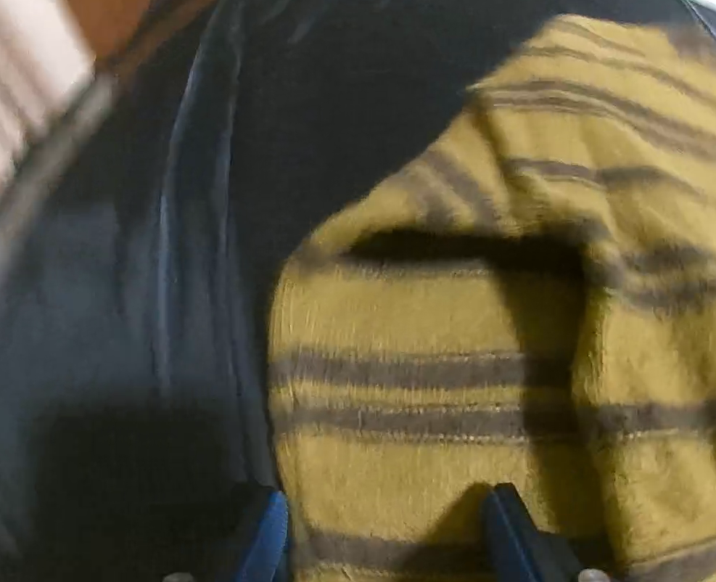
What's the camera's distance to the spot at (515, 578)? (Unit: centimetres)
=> Approximately 7.8 centimetres.
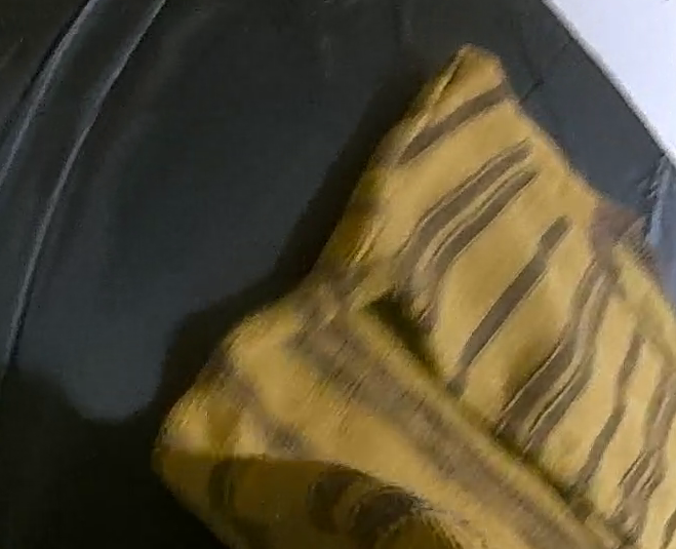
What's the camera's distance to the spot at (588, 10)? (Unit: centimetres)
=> Approximately 149.5 centimetres.
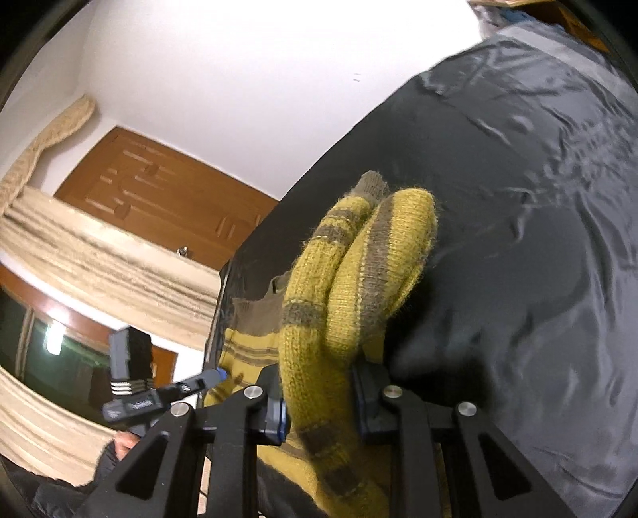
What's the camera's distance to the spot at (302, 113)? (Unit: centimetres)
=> Approximately 134.5 centimetres.
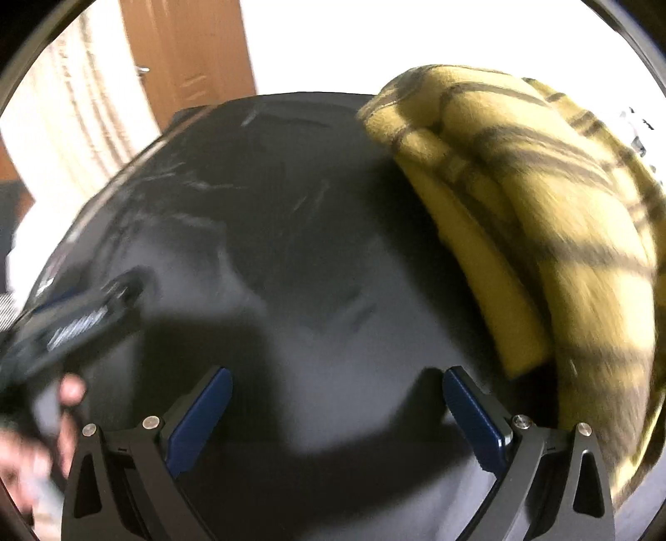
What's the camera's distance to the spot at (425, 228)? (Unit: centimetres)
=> Approximately 19.6 centimetres.
